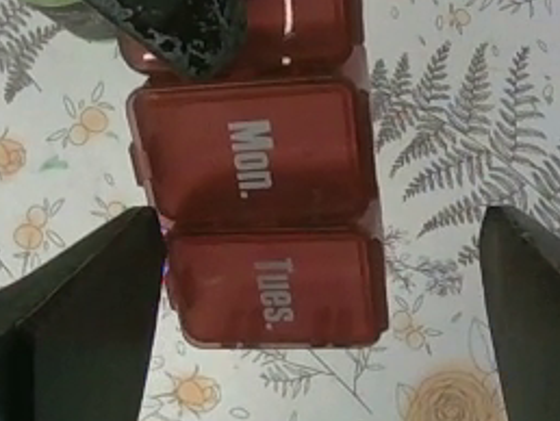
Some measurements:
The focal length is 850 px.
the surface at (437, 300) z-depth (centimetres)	40
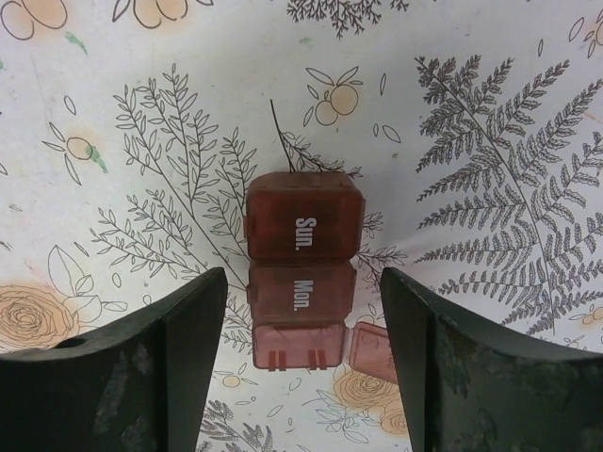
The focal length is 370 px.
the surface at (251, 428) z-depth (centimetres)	21
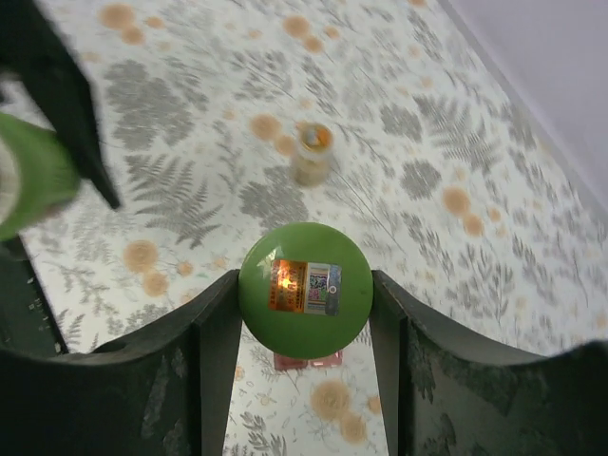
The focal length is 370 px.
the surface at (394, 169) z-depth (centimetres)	53
